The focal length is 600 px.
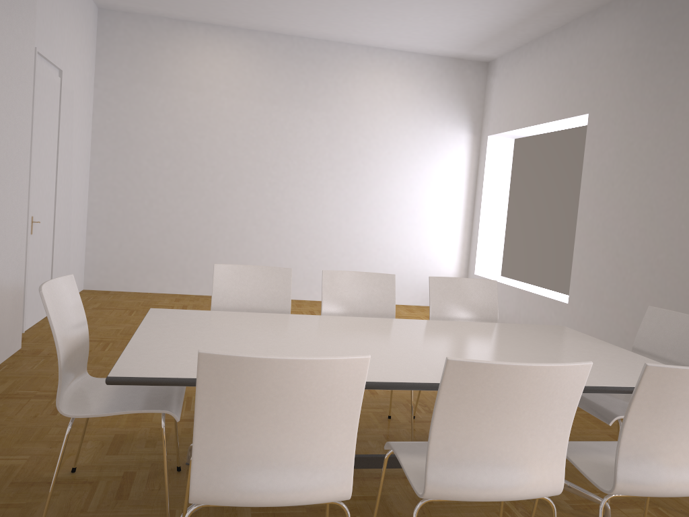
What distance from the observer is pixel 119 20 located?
24.3ft

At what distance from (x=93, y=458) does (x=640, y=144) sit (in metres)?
4.85

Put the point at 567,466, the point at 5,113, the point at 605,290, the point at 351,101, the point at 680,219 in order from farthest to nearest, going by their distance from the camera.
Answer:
the point at 351,101 → the point at 605,290 → the point at 680,219 → the point at 5,113 → the point at 567,466

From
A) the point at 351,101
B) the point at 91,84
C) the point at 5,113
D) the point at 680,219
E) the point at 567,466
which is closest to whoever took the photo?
the point at 567,466

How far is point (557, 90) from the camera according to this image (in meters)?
6.59

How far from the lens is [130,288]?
7.70 m

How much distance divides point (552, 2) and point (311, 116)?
131 inches

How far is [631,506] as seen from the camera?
2.90 metres

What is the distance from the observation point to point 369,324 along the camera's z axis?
3169 mm

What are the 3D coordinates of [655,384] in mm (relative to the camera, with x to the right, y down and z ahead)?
(981, 435, 1881)

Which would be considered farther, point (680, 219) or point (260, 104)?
point (260, 104)

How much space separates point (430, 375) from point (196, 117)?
6.23 meters

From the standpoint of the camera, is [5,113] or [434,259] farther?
[434,259]

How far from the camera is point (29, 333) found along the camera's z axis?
17.1 ft

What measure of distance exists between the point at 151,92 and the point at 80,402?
591cm

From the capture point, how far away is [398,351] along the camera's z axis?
8.56ft

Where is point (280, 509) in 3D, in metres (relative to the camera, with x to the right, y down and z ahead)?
(-0.28, 1.15, 2.59)

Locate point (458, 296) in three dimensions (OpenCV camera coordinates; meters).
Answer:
(0.74, 0.33, 3.89)

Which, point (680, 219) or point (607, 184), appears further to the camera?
point (607, 184)

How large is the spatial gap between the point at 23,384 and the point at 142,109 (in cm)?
450

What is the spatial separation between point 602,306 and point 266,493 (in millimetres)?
4694

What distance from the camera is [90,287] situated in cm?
760

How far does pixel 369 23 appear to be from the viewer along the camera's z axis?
7.05 metres
